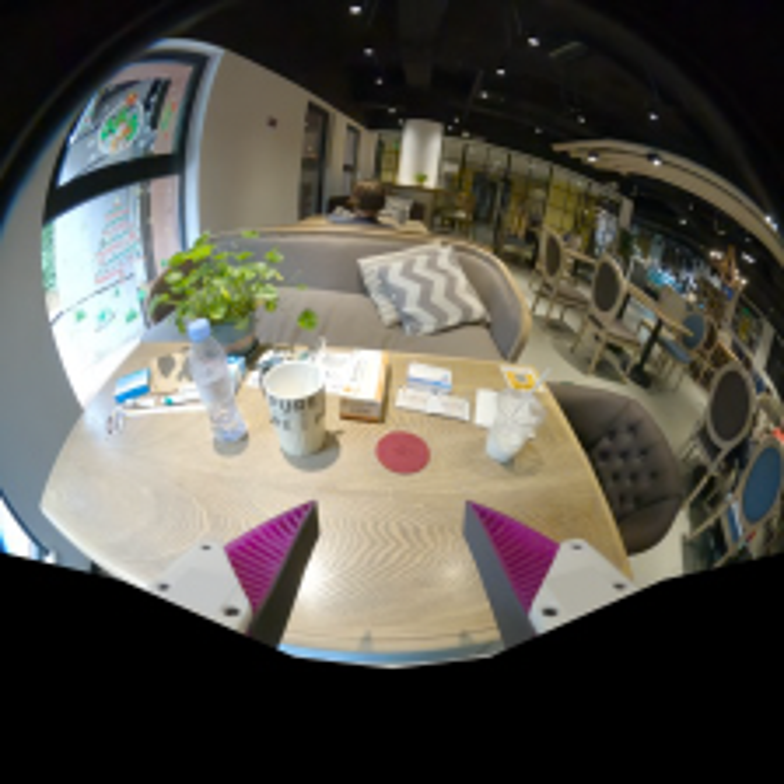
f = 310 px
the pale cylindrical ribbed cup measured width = 3.0 inches.
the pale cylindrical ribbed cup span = 5.9 inches.
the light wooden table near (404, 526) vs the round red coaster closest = The light wooden table.
